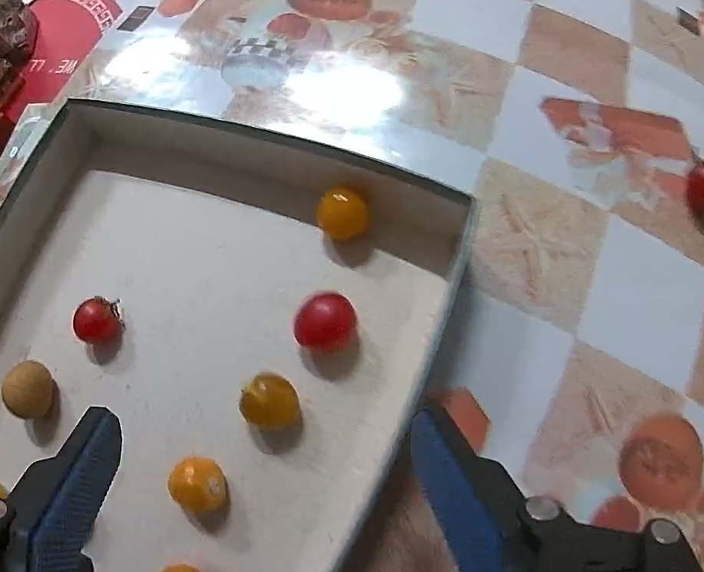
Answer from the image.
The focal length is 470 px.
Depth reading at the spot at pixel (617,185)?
20.3 centimeters.

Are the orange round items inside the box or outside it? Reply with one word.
Inside

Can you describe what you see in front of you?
A shallow box holding small red, orange and brownish round items, some like cherry tomatoes, sits on a patterned tabletop between the two fingers of my gripper.

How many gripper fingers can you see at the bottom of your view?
I can see two gripper fingers.

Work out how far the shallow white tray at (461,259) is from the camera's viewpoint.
16.2 centimeters.

